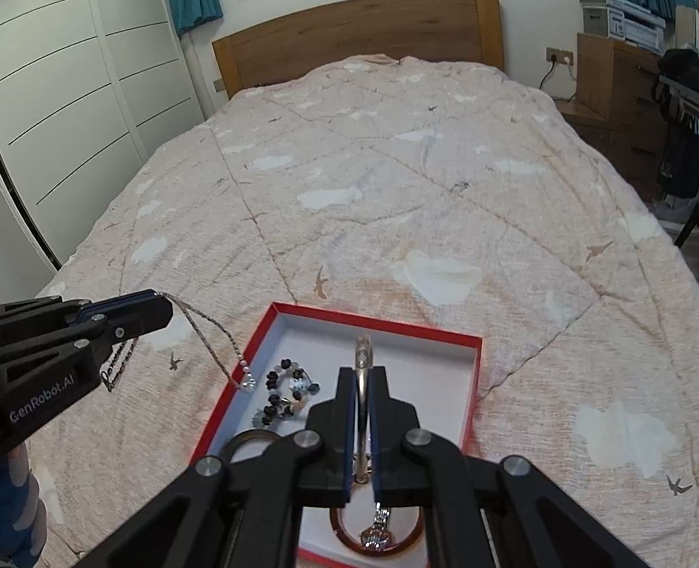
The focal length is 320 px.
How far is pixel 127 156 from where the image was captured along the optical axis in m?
1.20

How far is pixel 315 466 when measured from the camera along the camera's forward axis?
0.07m

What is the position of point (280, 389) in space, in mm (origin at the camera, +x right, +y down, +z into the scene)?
(-67, 100, 287)

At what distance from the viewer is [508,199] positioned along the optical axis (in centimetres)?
43.5

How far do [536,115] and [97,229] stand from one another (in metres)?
1.34

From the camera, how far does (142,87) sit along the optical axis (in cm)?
118.5

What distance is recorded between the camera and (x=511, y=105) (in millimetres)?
744

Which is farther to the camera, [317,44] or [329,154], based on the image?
[317,44]

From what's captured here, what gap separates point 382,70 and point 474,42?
0.58 m

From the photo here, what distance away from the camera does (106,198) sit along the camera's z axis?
1.11 m

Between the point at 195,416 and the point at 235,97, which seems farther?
the point at 235,97

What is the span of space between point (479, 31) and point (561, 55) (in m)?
0.48

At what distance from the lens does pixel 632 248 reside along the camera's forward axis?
0.30 m

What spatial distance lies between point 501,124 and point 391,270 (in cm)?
60.0

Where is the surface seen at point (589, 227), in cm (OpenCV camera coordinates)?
(33.5, -8.3, 34.7)

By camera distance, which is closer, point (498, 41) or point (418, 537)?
point (418, 537)

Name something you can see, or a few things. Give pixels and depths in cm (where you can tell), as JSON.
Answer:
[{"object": "bead bracelet", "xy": [286, 394]}, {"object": "amber bangle", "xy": [338, 523]}, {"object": "silver chain", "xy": [211, 333]}, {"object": "red-rimmed white box", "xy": [472, 384], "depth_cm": 24.1}, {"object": "silver bangle", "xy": [363, 358]}]

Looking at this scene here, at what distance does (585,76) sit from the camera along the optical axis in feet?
3.34
